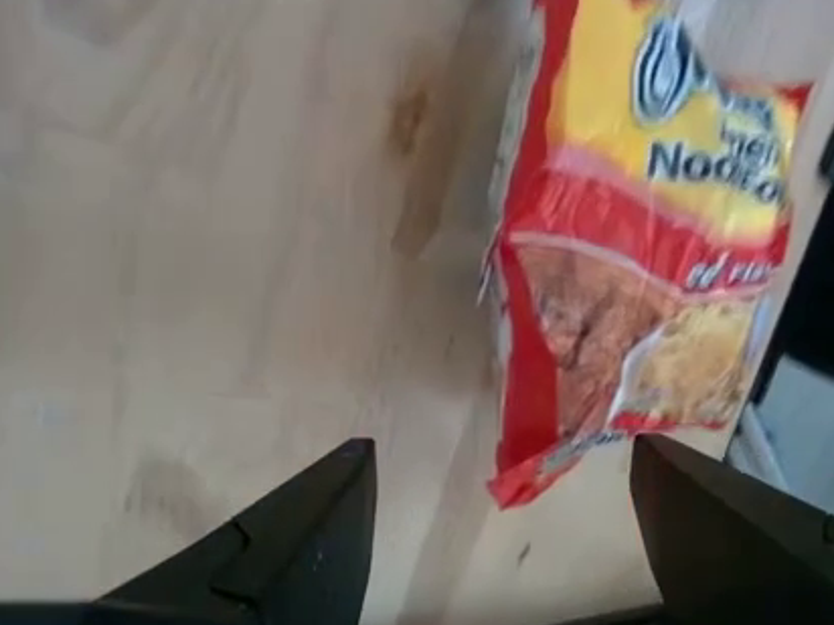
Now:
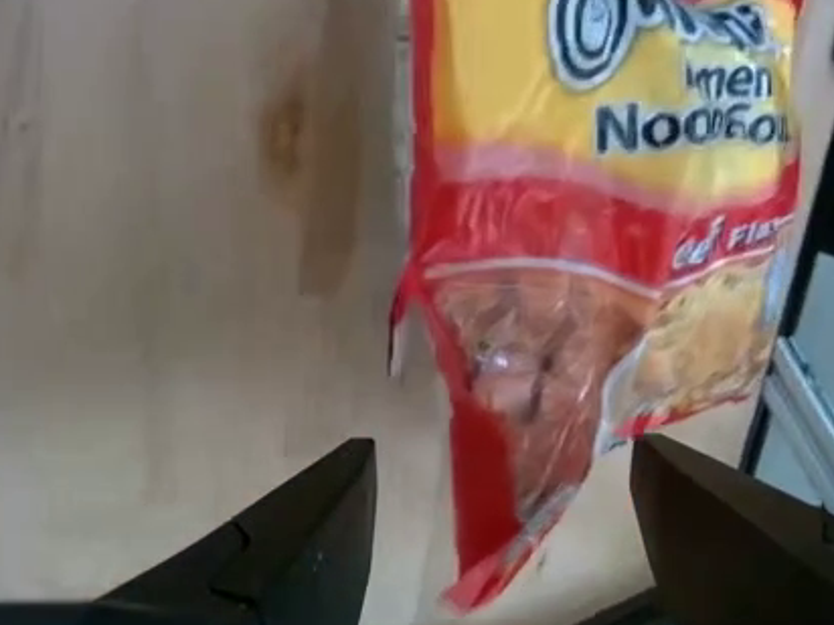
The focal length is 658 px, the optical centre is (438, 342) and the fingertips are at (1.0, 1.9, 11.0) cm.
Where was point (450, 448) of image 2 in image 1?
[507, 372]
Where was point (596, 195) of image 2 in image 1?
[642, 207]
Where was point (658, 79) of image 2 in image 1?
[699, 130]
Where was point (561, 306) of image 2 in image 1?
[604, 288]
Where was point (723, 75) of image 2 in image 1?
[744, 141]
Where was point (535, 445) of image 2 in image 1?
[571, 387]
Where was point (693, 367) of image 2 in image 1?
[687, 378]
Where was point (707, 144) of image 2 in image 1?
[727, 188]
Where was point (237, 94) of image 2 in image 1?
[383, 83]
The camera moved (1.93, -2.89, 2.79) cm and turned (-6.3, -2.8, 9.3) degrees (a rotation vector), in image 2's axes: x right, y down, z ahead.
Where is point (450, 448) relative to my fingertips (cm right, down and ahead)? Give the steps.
Match in image 1: (507, 372)
Lens distortion: small
With the camera's turn undone = (507, 372) rotated by (6.3, 2.8, -9.3) degrees = (538, 286)
Shift in y = 286 - 448 = -162 px
Pixels from centre = 286 - 342 = -56 px
Depth = (focal length * move down - pixels from centre * move ahead) / shift = (658 * (-2.89) - (-56) * 2.79) / (-162) = (-1901.62 - (-156.24)) / (-162) = -1745.38 / (-162) = 10.8 cm
Right of the camera = (x - centre x) * depth / focal length = (450 - 438) * 10.8 / 658 = 0.2 cm
Down from the camera = (y - centre y) * depth / focal length = (448 - 342) * 10.8 / 658 = 1.7 cm
From the fingertips = (right, down, depth) - fingertips = (0.2, 1.7, 10.8) - (1.0, 1.9, 11.0) = (-0.8, -0.2, -0.2) cm
Is that point where the fingertips would close? yes
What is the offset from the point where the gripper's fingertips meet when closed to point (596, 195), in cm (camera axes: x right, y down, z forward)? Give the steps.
Match in image 1: (642, 207)
Lens distortion: small
With the camera's turn undone = (642, 207) rotated by (6.3, 2.8, -9.3) degrees = (653, 91)
Shift in y = 91 - 195 = -104 px
Pixels from centre = 91 - 342 = -251 px
Depth = (focal length * move down - pixels from centre * move ahead) / shift = (658 * (-2.89) - (-251) * 2.79) / (-104) = (-1901.62 - (-700.29)) / (-104) = -1201.33 / (-104) = 11.6 cm
Right of the camera = (x - centre x) * depth / focal length = (596 - 438) * 11.6 / 658 = 2.8 cm
Down from the camera = (y - centre y) * depth / focal length = (195 - 342) * 11.6 / 658 = -2.6 cm
From the fingertips = (right, down, depth) - fingertips = (2.8, -2.6, 11.6) - (1.0, 1.9, 11.0) = (1.8, -4.5, 0.6) cm
Is that point where the fingertips would close? no
